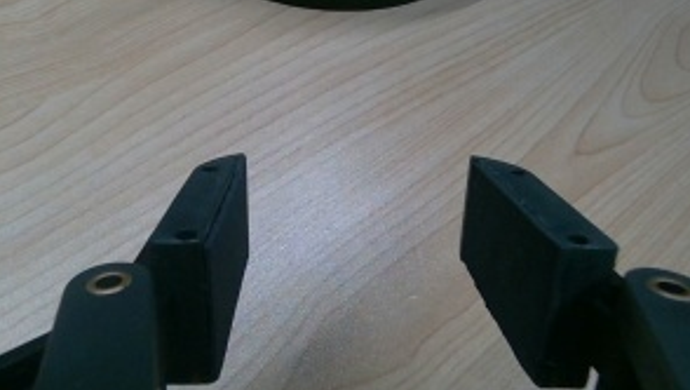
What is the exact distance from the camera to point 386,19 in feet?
0.702

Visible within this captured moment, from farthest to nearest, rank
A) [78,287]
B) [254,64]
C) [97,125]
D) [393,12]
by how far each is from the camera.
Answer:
[393,12]
[254,64]
[97,125]
[78,287]

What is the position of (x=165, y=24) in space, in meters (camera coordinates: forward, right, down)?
(0.199, -0.073, -0.069)

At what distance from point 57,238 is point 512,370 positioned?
0.130 m

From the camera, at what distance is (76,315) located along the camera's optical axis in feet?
0.197

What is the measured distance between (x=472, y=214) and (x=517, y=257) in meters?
0.017

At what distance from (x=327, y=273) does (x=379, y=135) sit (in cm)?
5.6

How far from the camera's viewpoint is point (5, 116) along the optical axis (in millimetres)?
164

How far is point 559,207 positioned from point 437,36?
0.475 ft

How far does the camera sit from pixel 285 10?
8.32 inches

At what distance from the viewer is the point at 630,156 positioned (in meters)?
0.184

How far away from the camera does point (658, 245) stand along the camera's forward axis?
0.163m

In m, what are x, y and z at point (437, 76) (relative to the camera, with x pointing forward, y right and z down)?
(0.197, 0.035, -0.046)

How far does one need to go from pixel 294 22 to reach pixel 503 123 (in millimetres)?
93

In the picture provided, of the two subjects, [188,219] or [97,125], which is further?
[97,125]

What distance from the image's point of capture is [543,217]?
80 millimetres

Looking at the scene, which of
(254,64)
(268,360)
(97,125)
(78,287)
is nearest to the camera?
(78,287)

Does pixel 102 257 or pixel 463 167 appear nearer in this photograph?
pixel 102 257

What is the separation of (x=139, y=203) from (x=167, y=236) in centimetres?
8.7

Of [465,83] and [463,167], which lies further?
[465,83]

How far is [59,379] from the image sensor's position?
0.051 m

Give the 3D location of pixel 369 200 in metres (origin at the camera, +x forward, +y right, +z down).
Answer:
(0.161, 0.007, 0.002)

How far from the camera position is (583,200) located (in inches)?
6.71
